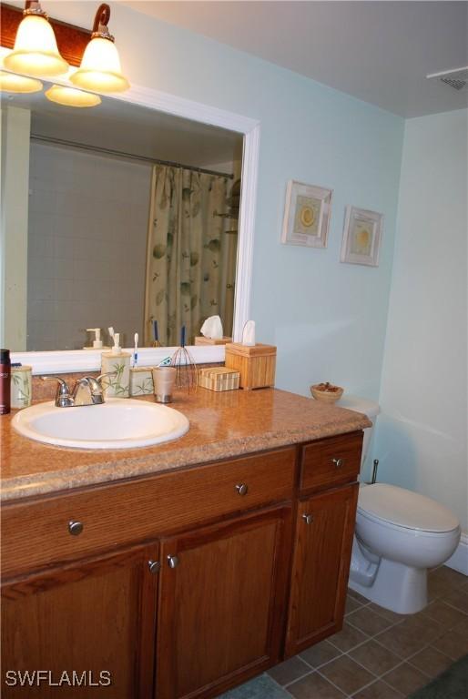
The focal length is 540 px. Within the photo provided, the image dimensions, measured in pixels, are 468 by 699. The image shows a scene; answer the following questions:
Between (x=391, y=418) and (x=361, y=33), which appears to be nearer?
(x=361, y=33)

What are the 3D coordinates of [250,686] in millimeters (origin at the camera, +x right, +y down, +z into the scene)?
(54, 1082, 1731)

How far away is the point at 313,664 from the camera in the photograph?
1.85m

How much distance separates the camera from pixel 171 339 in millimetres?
2014

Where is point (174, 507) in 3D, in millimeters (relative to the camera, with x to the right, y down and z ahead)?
(-149, 394, 1347)

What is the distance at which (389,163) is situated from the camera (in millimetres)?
2682

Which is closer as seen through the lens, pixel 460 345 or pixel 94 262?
pixel 94 262

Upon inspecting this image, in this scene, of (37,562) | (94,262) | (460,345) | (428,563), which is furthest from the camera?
(460,345)

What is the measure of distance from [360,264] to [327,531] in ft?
4.47

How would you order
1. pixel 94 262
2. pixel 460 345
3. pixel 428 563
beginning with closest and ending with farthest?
1. pixel 94 262
2. pixel 428 563
3. pixel 460 345

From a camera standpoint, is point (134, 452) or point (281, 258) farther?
point (281, 258)

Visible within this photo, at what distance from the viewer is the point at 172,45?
1.83m

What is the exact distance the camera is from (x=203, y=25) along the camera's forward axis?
1815 millimetres

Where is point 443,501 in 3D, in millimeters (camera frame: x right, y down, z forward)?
(1029, 743, 2646)

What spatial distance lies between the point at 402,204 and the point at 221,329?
4.22ft

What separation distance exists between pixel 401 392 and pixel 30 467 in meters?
2.11

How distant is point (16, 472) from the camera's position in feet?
3.66

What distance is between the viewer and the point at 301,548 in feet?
5.58

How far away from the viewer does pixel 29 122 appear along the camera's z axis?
161 cm

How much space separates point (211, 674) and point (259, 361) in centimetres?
102

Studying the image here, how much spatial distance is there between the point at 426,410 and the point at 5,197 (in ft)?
6.96

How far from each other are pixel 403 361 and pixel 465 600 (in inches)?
44.2

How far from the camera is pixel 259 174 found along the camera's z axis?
2.14 meters
